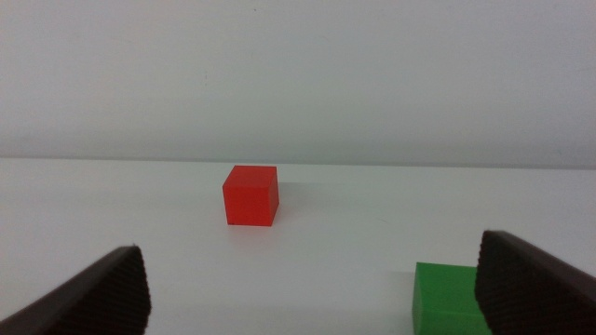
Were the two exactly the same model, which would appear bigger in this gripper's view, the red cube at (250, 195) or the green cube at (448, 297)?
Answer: the green cube
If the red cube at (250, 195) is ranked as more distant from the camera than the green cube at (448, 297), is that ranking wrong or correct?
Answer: correct
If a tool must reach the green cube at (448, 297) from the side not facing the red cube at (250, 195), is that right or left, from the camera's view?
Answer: right
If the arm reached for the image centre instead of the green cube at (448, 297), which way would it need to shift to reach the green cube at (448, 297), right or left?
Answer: right
